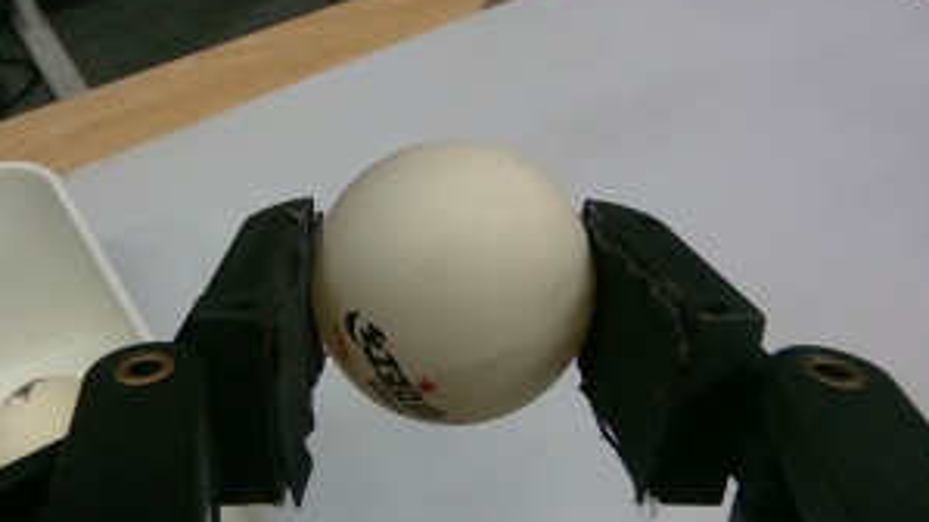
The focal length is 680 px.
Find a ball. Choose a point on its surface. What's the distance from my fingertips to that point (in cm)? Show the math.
Where the fingertips would meet: at (442, 279), depth ≈ 11.4 cm
Ball: at (458, 281), depth ≈ 8.4 cm
Ahead = object depth - fingertip depth = 8.4 - 11.4 = -3.0 cm
Right of the fingertips ≈ -0.1 cm
Down from the fingertips ≈ -0.2 cm
Straight-line distance = sqrt(ahead^2 + right^2 + down^2) = sqrt((-3.0)^2 + (-0.1)^2 + (-0.2)^2) = 3.0 cm
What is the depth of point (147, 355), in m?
0.073
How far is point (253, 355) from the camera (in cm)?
7.3
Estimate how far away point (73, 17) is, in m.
1.680
